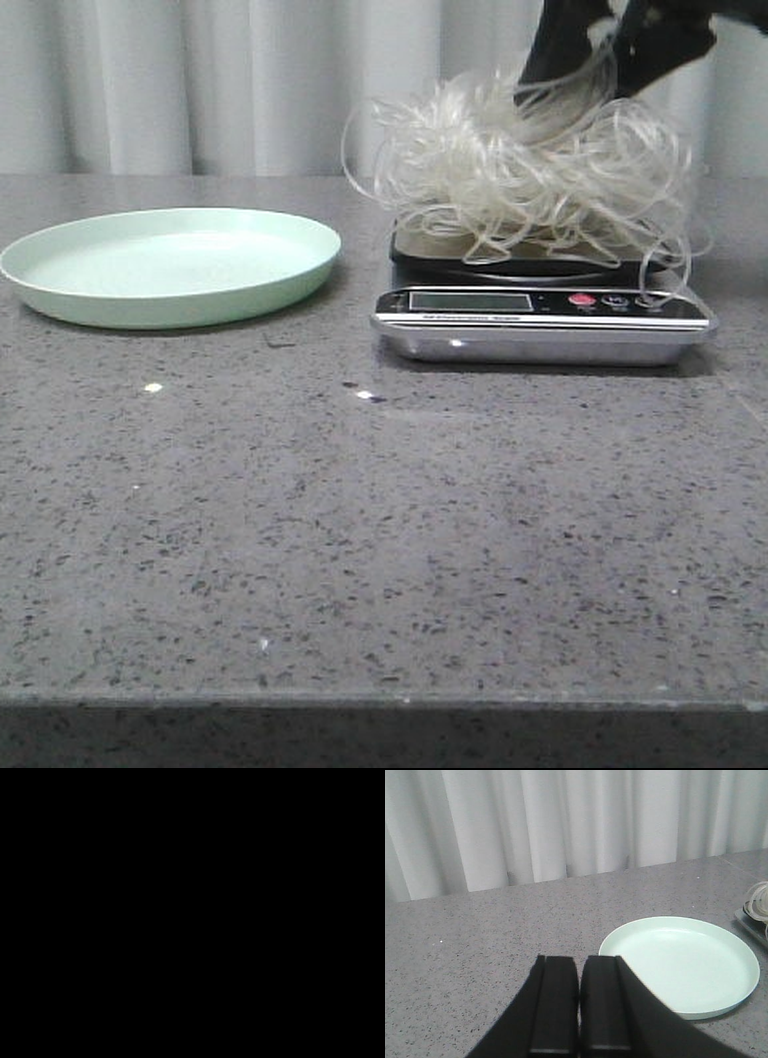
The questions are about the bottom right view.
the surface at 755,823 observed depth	738 mm
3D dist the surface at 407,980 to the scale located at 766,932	459 mm
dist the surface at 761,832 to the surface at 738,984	524 mm
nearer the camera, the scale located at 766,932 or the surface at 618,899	the scale located at 766,932
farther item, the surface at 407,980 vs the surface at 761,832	the surface at 761,832
